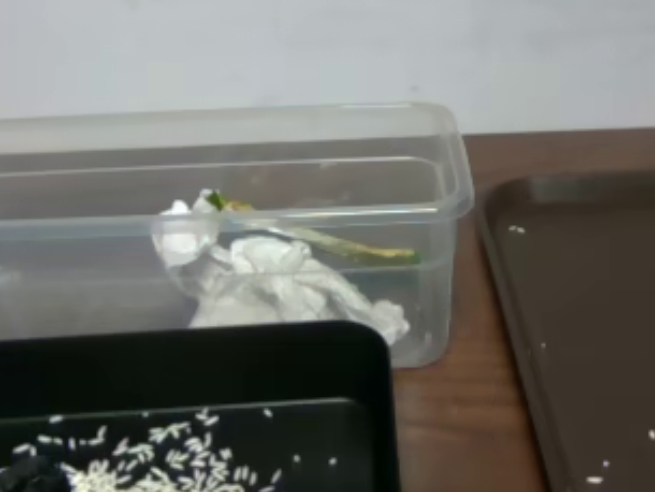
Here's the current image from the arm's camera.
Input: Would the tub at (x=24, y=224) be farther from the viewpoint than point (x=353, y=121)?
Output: No
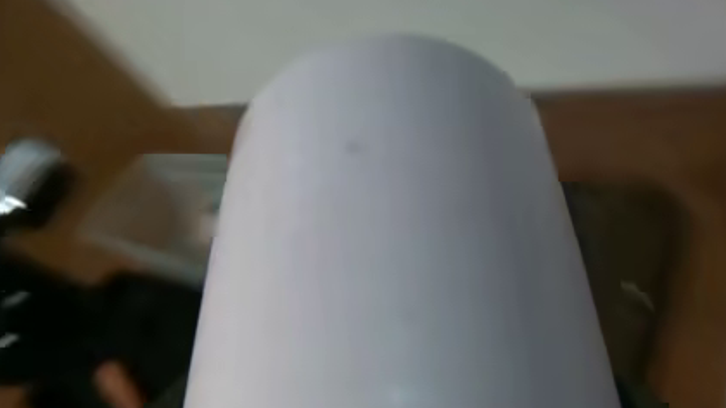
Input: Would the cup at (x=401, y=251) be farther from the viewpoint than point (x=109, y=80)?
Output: No
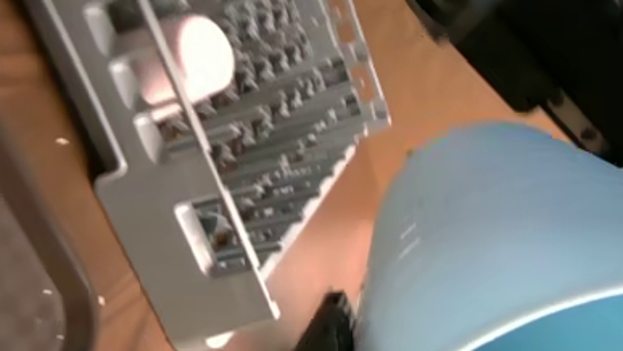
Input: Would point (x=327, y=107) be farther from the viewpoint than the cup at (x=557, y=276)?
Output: Yes
